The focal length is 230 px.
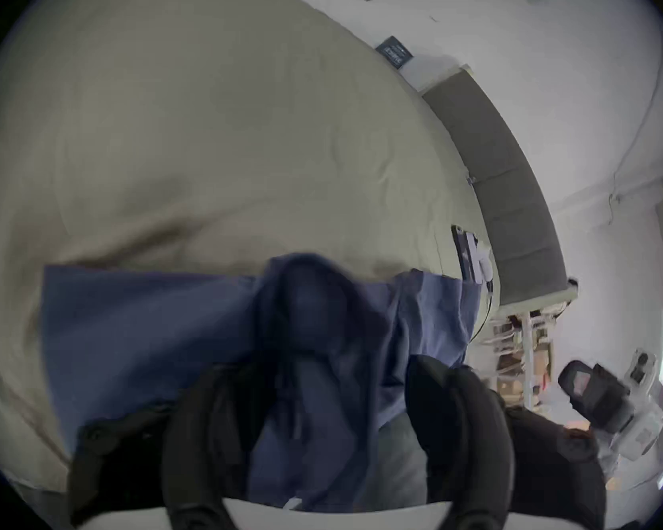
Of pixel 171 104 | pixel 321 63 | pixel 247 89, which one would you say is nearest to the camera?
pixel 171 104

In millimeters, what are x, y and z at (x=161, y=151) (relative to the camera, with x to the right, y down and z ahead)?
(-112, -73, 108)

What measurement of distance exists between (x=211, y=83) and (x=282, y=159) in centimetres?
10.3

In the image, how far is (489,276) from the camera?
2.058ft

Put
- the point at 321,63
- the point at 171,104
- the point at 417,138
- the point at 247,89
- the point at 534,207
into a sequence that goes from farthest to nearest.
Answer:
the point at 534,207, the point at 417,138, the point at 321,63, the point at 247,89, the point at 171,104

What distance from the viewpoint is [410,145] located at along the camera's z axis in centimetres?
43.5

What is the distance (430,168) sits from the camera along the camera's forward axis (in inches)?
19.38

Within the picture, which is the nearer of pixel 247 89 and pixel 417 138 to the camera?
pixel 247 89

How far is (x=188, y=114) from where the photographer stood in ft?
0.41

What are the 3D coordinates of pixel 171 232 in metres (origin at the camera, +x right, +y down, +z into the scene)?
(-0.093, -0.018, 0.109)

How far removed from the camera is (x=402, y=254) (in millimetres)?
284

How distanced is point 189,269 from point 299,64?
1.032 ft

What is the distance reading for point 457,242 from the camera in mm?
490

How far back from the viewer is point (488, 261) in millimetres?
634

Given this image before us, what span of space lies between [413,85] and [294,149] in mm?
1252

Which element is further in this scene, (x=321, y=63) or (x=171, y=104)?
(x=321, y=63)

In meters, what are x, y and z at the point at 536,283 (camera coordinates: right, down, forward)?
(0.724, 0.071, 0.580)

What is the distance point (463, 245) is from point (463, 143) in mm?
588

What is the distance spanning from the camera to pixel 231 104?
0.15 metres

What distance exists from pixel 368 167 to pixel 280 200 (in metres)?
0.16

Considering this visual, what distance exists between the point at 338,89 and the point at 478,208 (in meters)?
0.69

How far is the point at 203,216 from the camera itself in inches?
4.92

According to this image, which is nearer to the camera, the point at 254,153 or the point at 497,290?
the point at 254,153
